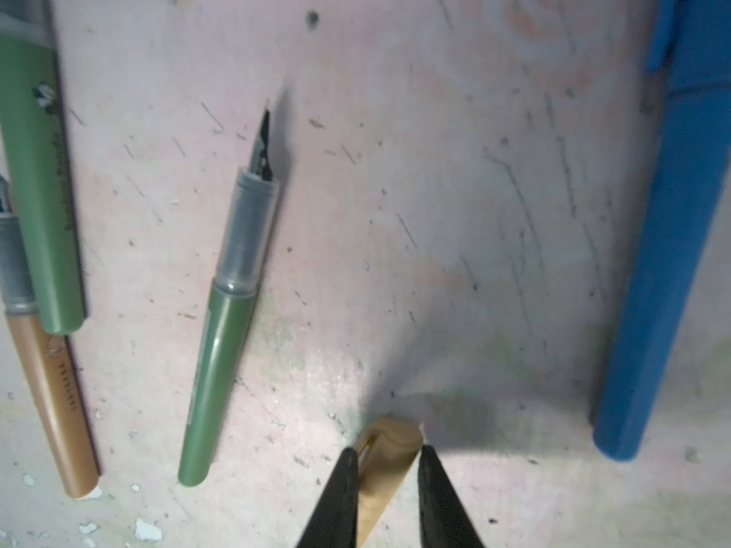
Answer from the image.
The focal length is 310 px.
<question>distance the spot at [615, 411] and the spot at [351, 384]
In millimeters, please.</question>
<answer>72 mm.</answer>
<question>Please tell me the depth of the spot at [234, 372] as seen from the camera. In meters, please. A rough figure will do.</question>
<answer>0.10 m.</answer>
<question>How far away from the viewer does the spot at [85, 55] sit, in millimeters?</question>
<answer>88 mm.</answer>
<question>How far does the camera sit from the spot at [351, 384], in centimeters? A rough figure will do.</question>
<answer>10 cm.</answer>
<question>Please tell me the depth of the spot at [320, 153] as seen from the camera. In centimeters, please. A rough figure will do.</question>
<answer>8 cm.</answer>
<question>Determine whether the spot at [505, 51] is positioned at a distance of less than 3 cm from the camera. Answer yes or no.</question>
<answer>No.</answer>
